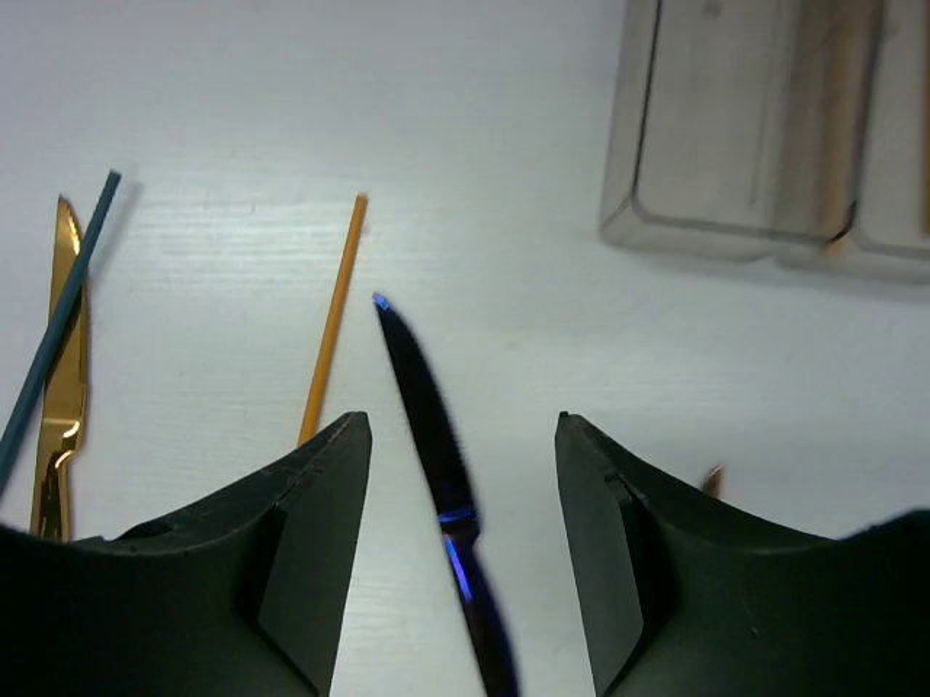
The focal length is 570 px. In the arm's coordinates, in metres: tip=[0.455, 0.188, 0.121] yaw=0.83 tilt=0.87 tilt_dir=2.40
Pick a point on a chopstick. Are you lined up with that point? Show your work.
Chopstick: pixel (330, 333)
Spot straight below the gripper: (466, 396)
Offset right in the image ≈ -0.061 m
Offset up in the image ≈ 0.030 m
Image right, in the arm's axes = (cos(yaw), sin(yaw)) = (cos(0.83), sin(0.83)) = (0.675, 0.738)
Image up, in the arm's axes = (-sin(yaw), cos(yaw)) = (-0.738, 0.675)
Move = offset right × image right + offset up × image up = -0.061 × (0.675, 0.738) + 0.030 × (-0.738, 0.675) = (-0.063, -0.025) m
New position = tip + move = (0.455, 0.188) + (-0.063, -0.025) = (0.392, 0.163) m
Distance to move = √((-0.063)² + (-0.025)²) = 0.068 m
Lined up (within 0.02 m)? 0.068 ≥ 0.02, so no
